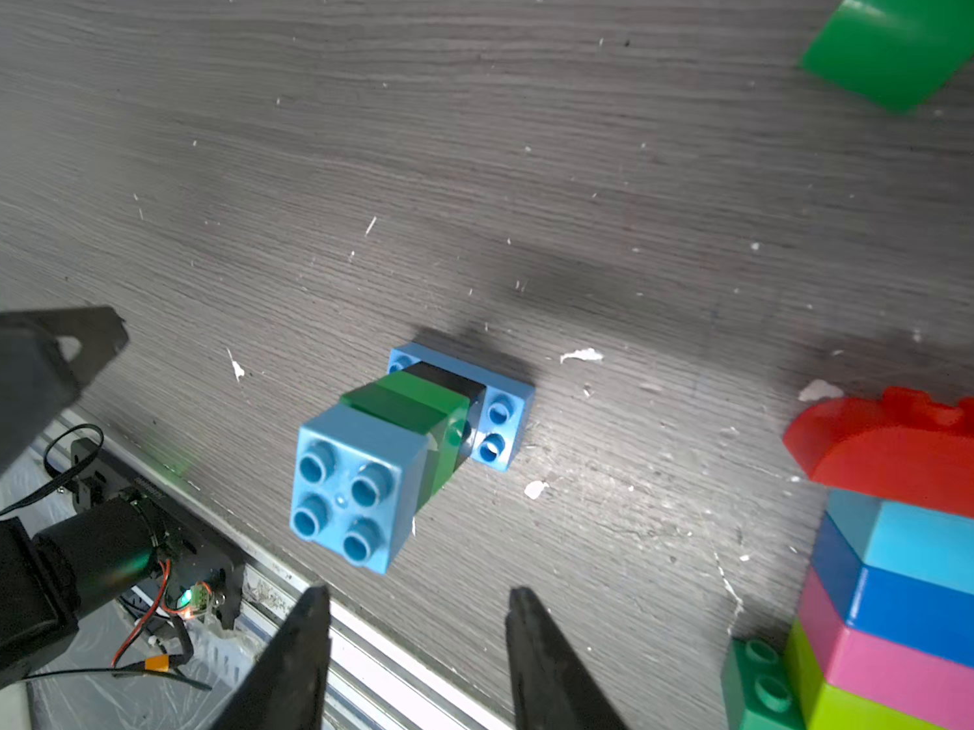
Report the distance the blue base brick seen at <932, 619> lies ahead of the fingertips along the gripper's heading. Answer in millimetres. The fingertips would draw even with the blue base brick seen at <932, 619> after a forward move of 13 mm.
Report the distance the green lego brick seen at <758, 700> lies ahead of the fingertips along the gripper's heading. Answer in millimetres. The fingertips would draw even with the green lego brick seen at <758, 700> after a forward move of 20 mm.
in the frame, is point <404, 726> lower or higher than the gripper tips In the frame, point <404, 726> appears lower than the gripper tips.
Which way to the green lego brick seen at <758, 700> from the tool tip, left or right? Horizontally, the green lego brick seen at <758, 700> is offset from the gripper to the right.
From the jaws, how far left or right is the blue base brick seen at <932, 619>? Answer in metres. Relative to the jaws, the side-to-side position of the blue base brick seen at <932, 619> is 0.133 m to the right.
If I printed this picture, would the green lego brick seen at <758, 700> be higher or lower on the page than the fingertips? The green lego brick seen at <758, 700> is lower in the picture.
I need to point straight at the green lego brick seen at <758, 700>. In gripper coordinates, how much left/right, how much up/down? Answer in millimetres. Aligning the claw with the green lego brick seen at <758, 700> in the tool frame takes 109 mm to the right and 71 mm down.
